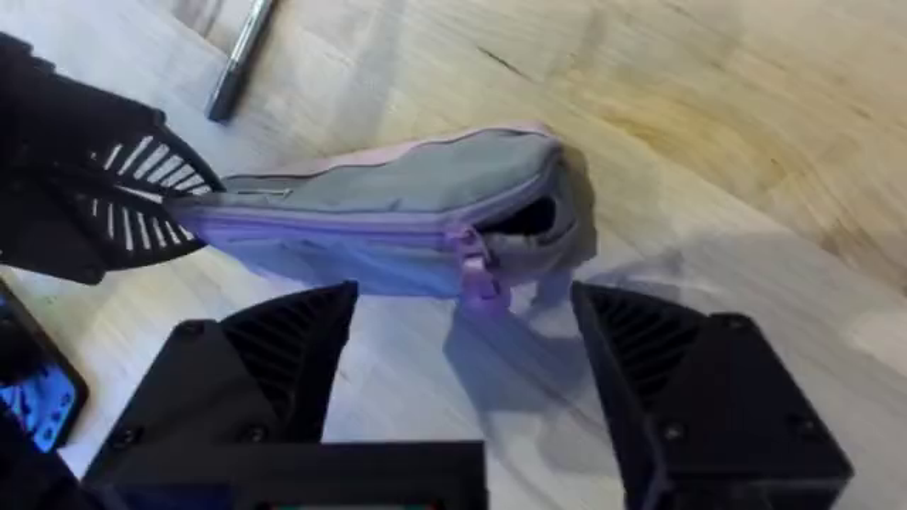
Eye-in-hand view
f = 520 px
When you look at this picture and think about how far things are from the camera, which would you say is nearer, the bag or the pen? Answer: I'd say the bag.
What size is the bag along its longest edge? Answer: It measures roughly 16.1 cm.
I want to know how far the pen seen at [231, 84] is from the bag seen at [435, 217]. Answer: It's about 23.8 cm.
